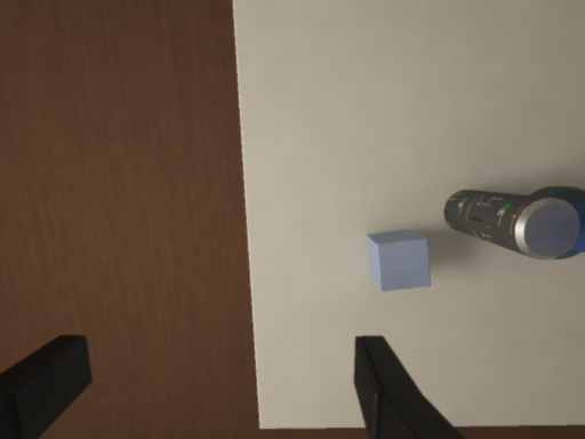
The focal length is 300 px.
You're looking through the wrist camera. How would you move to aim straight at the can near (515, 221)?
207 mm right, 9 mm up

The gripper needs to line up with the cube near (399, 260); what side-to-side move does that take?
137 mm right

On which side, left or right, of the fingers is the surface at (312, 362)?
Right

